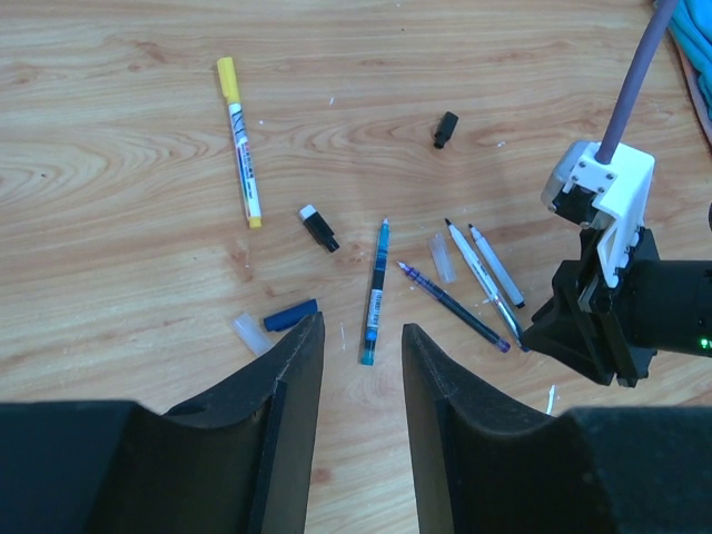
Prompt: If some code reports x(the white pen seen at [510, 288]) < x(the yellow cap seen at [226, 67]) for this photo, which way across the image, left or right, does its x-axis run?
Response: left

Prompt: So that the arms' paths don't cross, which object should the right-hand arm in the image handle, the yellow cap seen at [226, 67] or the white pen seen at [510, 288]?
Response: the white pen

